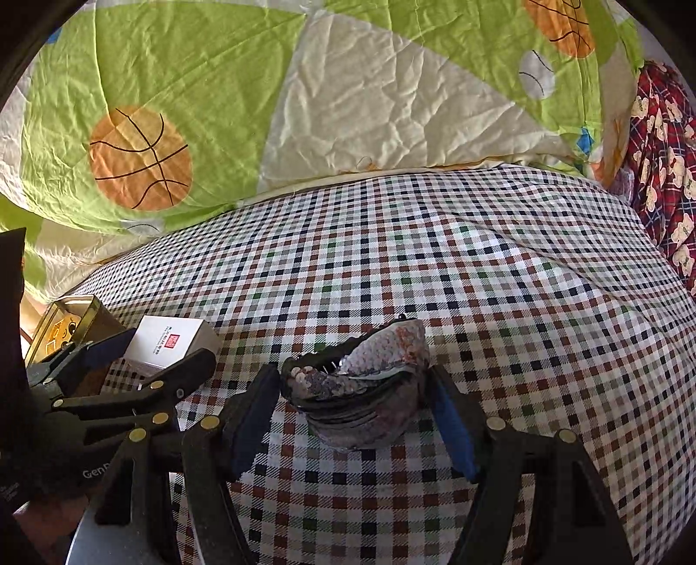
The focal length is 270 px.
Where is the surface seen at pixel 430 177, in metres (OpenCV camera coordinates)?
(0.087, -0.133, 0.262)

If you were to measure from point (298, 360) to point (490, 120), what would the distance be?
0.312 metres

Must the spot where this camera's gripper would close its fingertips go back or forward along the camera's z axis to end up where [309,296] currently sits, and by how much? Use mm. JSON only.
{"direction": "forward", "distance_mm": 55}

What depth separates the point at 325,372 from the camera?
0.107 m

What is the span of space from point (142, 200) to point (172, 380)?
276mm

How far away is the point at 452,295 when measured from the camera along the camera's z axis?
162 mm

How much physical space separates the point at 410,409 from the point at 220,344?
13.2cm

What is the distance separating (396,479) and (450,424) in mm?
44

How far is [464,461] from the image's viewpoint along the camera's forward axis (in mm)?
64

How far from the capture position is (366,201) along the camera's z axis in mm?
255

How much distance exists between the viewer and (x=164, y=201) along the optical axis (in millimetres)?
254

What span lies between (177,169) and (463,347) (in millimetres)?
324

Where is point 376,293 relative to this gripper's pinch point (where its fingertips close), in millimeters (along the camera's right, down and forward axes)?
(15, -40, 46)

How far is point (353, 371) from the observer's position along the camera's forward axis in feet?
0.335

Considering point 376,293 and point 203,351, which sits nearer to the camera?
point 203,351

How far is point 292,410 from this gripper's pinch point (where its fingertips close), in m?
0.039

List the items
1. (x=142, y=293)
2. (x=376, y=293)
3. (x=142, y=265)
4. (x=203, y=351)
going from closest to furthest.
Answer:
1. (x=203, y=351)
2. (x=376, y=293)
3. (x=142, y=293)
4. (x=142, y=265)

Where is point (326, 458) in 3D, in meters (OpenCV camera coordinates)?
(-0.012, 0.076, 0.110)

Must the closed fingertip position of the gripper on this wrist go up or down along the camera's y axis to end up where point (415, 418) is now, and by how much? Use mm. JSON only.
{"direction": "down", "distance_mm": 21}

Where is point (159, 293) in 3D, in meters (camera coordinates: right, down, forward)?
(-0.200, -0.006, 0.228)

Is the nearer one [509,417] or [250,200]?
[509,417]

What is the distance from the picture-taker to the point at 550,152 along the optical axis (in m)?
0.239

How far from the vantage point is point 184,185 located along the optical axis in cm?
24.6

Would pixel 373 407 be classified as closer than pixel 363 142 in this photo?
Yes

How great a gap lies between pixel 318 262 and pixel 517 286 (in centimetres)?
15.0

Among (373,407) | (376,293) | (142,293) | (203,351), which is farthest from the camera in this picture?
(142,293)

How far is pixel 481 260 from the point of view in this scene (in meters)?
0.178
